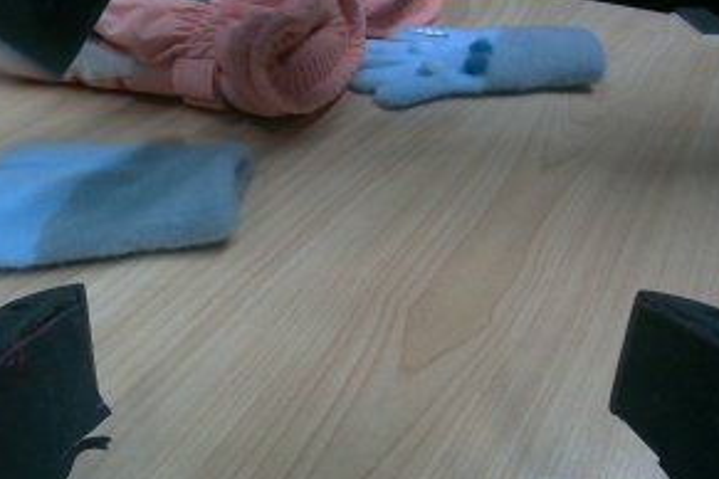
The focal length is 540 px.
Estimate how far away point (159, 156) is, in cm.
20.6
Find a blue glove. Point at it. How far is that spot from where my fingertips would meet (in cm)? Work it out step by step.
Where the fingertips would meet: pixel (352, 320), depth ≈ 11.2 cm
Blue glove: pixel (433, 62), depth ≈ 27.2 cm
Forward = object depth - fingertip depth = 27.2 - 11.2 = 16.0 cm
Right of the fingertips ≈ 5.7 cm
Down from the fingertips ≈ -12.2 cm
Total distance = √(forward² + right² + down²) = √(16.0² + 5.7² + (-12.2)²) = 20.9 cm
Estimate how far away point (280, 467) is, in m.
0.129
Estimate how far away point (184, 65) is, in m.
0.237
